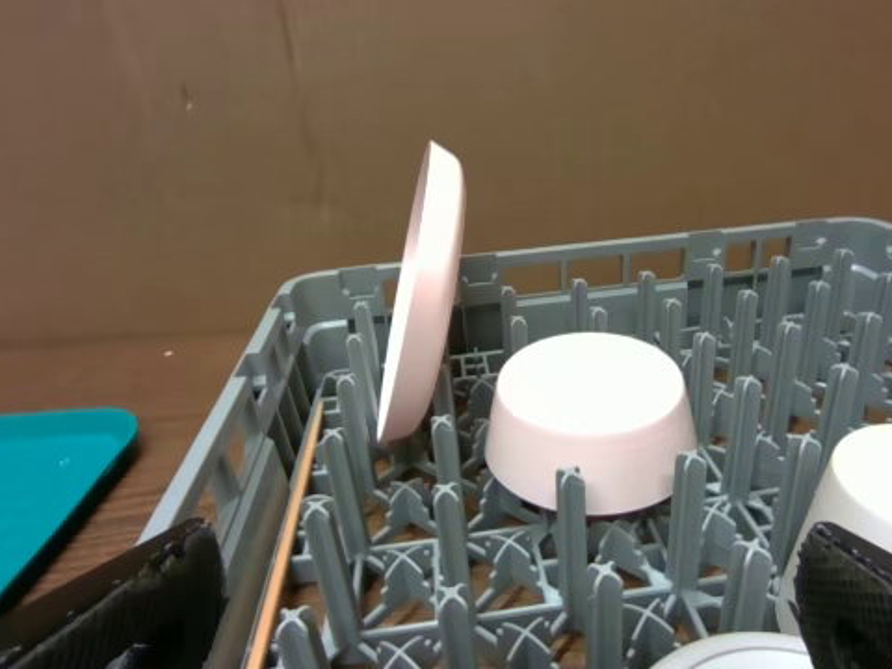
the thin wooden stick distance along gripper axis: 144 millimeters
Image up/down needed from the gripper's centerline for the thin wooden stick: down
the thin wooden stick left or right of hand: left
